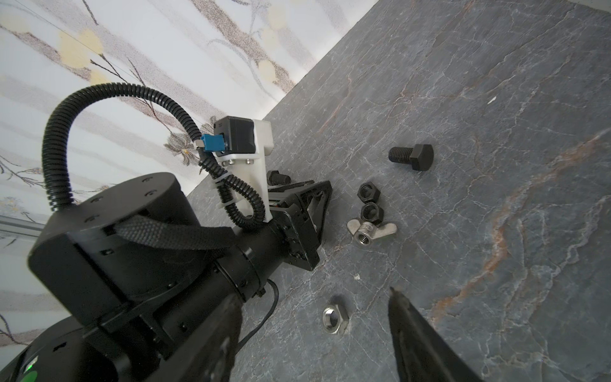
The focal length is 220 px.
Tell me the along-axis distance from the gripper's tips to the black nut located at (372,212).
The black nut located at (372,212) is 5.1 inches ahead.
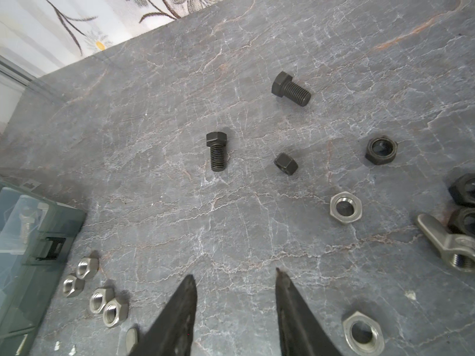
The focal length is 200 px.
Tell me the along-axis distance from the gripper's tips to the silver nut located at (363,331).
The silver nut located at (363,331) is 0.7 inches ahead.
